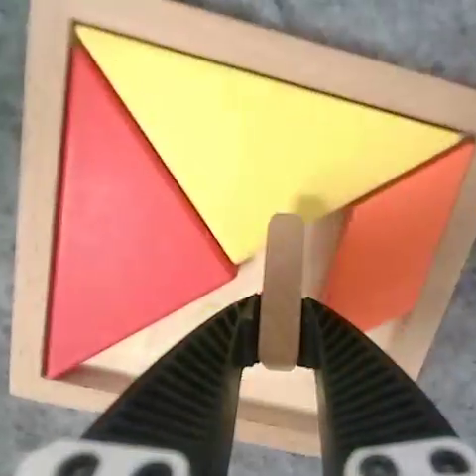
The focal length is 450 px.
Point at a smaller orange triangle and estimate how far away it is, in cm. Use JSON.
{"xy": [391, 258], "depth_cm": 12.5}
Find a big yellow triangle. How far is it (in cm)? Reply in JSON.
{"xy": [273, 130], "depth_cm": 11.6}
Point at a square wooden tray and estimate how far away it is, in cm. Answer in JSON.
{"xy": [283, 59], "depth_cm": 11.1}
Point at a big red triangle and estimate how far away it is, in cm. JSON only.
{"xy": [124, 239], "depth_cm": 12.7}
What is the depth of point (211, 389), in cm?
9.0
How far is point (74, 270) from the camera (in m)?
0.131
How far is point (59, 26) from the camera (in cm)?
10.9
